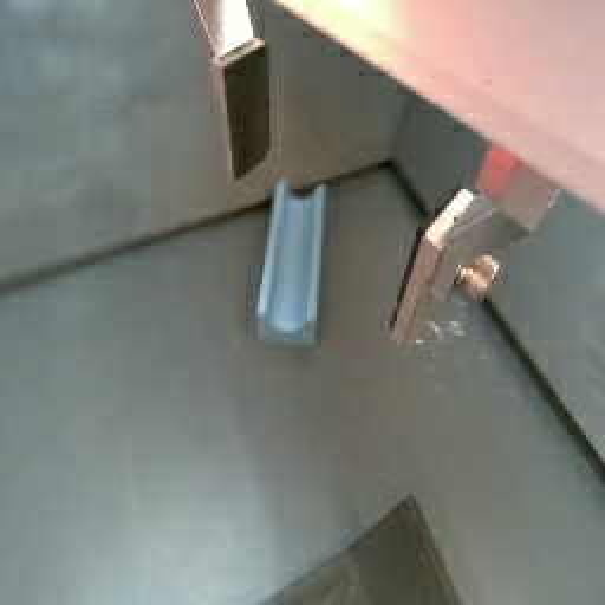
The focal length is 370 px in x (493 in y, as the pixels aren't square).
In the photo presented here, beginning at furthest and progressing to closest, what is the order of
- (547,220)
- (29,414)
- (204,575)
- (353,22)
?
(547,220) → (29,414) → (204,575) → (353,22)

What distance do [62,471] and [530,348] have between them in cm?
29.1

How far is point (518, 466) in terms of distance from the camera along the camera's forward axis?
0.215 meters

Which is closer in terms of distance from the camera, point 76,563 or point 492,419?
point 76,563

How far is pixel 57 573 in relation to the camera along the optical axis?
18.5 centimetres

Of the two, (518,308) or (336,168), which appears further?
(336,168)

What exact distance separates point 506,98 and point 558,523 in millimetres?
210

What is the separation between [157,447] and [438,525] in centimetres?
16.2

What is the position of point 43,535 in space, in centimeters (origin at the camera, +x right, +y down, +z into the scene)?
(-13.3, 9.1, 19.4)

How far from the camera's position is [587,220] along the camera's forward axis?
9.08 inches

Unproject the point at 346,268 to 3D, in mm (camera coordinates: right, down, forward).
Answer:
(39, -21, 285)

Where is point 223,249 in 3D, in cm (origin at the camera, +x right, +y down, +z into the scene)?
(-5.7, -3.3, 29.1)

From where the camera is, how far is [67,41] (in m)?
0.255

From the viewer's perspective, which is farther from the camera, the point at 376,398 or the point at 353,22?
the point at 376,398

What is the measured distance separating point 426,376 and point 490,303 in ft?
0.218

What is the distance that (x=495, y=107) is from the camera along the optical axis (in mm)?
66

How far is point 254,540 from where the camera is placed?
0.194m

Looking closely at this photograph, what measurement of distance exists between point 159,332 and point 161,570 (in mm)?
113

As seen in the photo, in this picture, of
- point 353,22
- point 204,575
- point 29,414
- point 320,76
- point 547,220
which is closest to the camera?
point 353,22

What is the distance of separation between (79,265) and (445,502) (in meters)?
0.279

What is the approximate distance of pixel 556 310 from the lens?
233 millimetres

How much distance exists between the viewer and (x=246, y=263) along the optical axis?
286 millimetres

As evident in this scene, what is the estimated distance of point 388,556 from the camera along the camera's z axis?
0.172 meters
